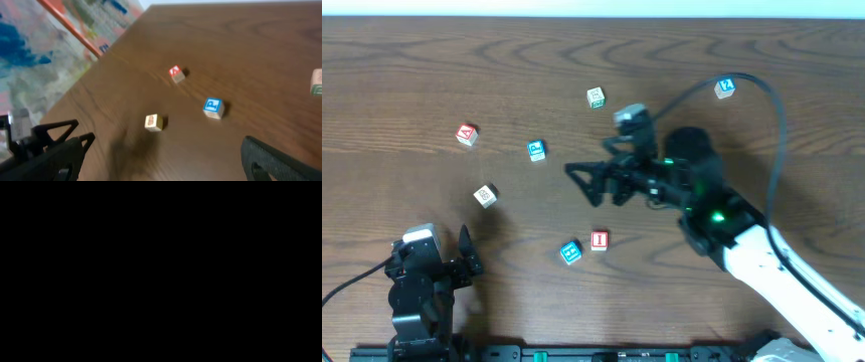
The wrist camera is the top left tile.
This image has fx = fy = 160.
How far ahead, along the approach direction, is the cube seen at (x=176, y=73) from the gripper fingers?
326 millimeters
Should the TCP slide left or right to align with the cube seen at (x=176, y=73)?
right
